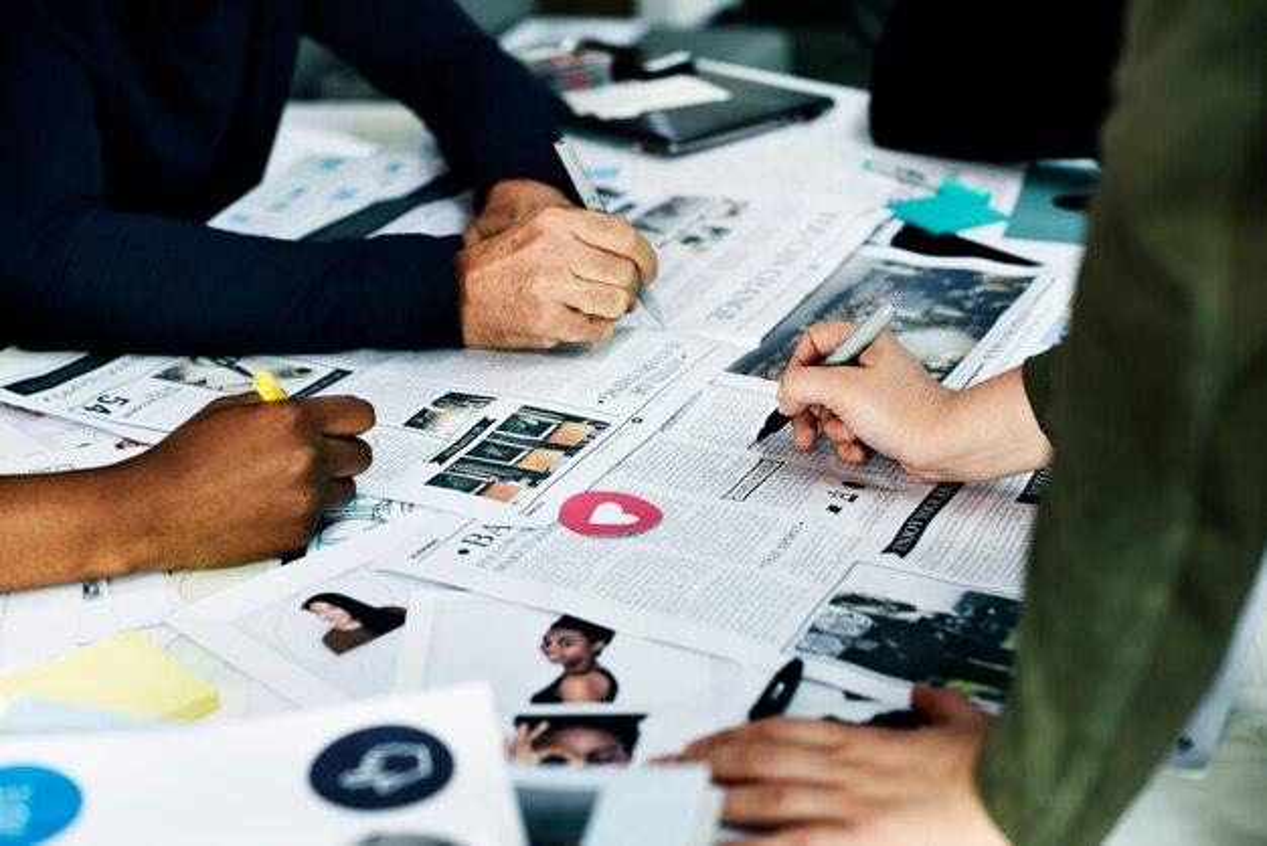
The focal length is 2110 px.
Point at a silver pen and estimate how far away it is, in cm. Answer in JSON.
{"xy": [600, 207], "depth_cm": 148.1}
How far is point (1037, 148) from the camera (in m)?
1.69
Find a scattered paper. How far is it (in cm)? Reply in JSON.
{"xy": [644, 98], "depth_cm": 185.2}
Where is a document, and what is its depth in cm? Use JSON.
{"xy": [774, 557], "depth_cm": 117.3}
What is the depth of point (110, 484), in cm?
118.5
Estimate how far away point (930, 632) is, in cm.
111.8
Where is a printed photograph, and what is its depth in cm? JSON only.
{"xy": [547, 658], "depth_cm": 110.7}
